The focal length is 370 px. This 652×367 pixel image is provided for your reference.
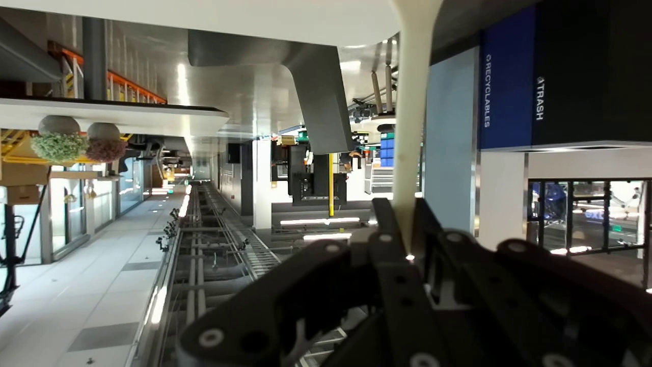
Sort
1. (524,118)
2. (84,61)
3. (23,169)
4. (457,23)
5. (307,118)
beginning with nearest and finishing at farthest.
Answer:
(84,61) < (307,118) < (524,118) < (457,23) < (23,169)

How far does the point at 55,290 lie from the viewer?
4.63 meters

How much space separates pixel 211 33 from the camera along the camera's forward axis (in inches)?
46.33

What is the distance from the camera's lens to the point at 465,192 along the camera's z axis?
2555 mm

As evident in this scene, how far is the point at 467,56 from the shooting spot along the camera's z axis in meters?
2.45

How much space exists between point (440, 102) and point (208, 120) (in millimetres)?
2109

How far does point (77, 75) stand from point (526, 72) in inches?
122.17

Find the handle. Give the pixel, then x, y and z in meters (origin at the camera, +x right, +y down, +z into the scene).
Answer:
[412,112], at (0.031, -0.027, 0.141)

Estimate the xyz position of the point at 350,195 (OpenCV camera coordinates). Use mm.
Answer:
(428, 218, 7355)

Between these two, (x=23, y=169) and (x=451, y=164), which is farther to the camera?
(x=23, y=169)

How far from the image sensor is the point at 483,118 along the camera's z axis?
233.3 centimetres

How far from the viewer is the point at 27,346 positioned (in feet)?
11.41

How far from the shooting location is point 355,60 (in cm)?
305.0

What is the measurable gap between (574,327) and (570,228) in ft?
15.36

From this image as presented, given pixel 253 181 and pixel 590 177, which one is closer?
pixel 590 177

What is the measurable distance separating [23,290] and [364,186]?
17.502 ft

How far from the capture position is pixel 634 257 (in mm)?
4158

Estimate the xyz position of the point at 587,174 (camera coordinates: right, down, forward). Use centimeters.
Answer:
(229.4, -9.2, 332.4)
